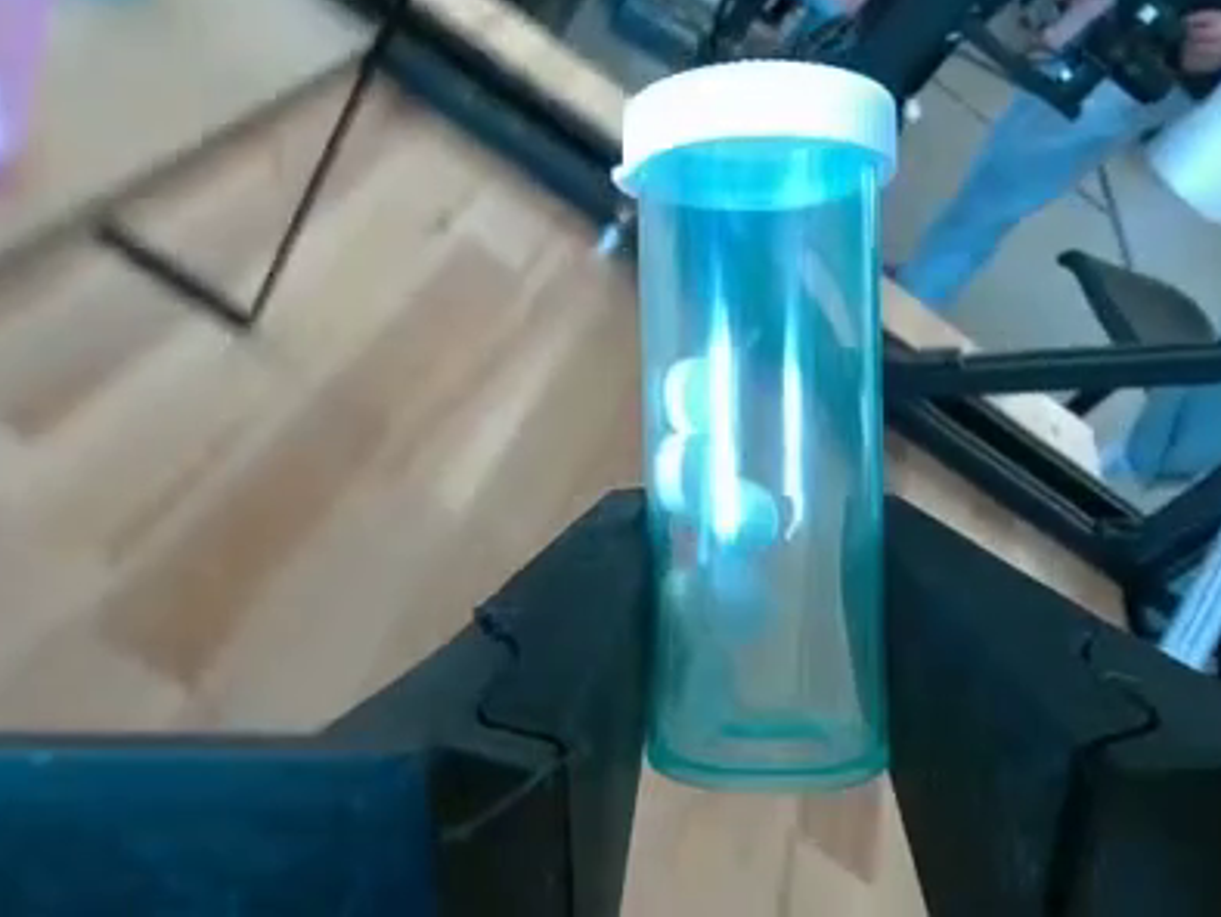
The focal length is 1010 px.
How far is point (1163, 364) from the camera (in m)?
0.584
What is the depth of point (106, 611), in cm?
31.5
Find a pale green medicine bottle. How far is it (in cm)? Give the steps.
Location: (760, 394)
Edges: (756, 60), (756, 788)
Apparent span = 788 − 60 = 728 px
True span ≈ 6.6 cm
Distance = focal length × true span / apparent span = 1010 × 6.6 / 728 = 9.2 cm
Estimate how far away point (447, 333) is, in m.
0.484
